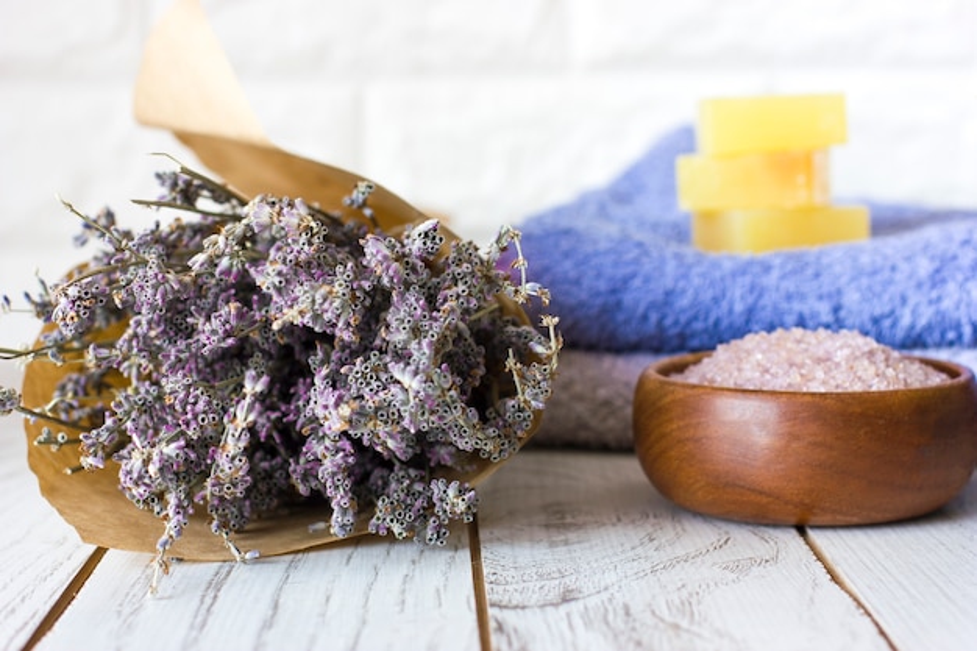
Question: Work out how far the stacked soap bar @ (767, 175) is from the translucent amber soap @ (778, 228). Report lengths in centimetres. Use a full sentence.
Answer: The stacked soap bar @ (767, 175) and the translucent amber soap @ (778, 228) sit about 2.5 cm from each other.

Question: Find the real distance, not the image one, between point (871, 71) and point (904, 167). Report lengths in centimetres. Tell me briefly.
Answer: distance from point (871, 71) to point (904, 167) is roughly 5.6 cm

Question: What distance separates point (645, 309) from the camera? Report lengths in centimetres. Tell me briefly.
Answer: The range from the camera to point (645, 309) is 66.8 cm.

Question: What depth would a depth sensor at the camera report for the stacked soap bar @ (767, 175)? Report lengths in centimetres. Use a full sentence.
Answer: The stacked soap bar @ (767, 175) lies at roughly 74.0 cm from the camera.

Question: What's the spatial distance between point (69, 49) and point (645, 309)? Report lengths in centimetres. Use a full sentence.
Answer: The direct distance between point (69, 49) and point (645, 309) works out to 38.4 cm.

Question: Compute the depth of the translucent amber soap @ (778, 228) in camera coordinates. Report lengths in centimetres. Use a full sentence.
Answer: Looking through the camera, the translucent amber soap @ (778, 228) is about 73.3 cm away.

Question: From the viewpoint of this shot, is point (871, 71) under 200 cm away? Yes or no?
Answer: Yes

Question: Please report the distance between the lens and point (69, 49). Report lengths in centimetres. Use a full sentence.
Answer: From the viewpoint of this photo, point (69, 49) is 89.3 cm away.

